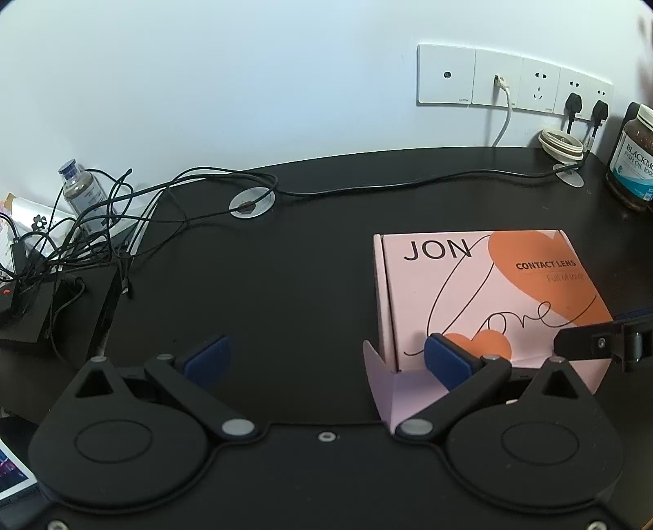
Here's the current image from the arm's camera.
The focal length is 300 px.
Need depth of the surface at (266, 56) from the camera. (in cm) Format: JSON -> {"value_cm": 31.9}
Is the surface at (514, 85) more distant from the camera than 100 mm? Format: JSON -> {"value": true}
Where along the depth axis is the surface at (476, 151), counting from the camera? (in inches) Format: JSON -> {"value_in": 15.8}
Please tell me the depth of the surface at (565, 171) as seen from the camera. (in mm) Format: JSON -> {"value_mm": 359}
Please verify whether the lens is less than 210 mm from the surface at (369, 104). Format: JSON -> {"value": false}
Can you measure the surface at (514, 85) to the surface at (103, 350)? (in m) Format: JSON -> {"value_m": 0.659}
